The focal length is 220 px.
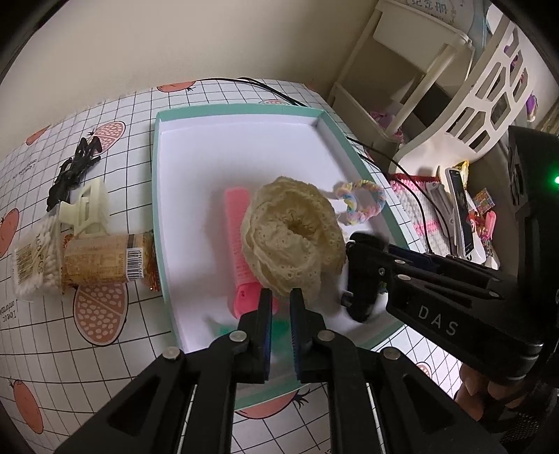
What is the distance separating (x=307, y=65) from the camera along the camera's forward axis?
1.160ft

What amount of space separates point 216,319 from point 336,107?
51.5 cm

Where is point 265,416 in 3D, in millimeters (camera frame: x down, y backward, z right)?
(140, -128, -11)

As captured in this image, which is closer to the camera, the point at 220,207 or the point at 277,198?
the point at 277,198

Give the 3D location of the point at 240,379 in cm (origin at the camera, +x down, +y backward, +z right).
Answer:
(5.0, -6.5, -1.4)

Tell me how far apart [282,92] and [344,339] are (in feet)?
1.293

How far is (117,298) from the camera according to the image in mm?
134

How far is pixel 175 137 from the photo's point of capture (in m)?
0.210

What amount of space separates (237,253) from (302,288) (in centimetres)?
5.4

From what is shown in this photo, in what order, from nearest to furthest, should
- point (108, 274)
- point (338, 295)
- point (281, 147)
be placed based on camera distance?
point (108, 274) → point (338, 295) → point (281, 147)

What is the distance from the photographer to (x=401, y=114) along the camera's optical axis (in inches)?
11.19

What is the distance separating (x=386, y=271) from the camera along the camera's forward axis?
0.394ft

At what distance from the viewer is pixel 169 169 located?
0.191m

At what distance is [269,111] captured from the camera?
248 millimetres

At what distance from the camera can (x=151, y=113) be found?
0.223m

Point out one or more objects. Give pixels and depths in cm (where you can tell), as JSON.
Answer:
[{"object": "cotton swab pack", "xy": [35, 258]}, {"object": "cream lace scrunchie", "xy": [291, 237]}, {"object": "pink comb", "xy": [237, 244]}, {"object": "barcode", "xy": [134, 264], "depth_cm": 12.6}, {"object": "white tray", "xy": [245, 115], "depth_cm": 24.0}]

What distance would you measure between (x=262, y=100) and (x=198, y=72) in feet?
0.511

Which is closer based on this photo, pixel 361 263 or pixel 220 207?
pixel 361 263
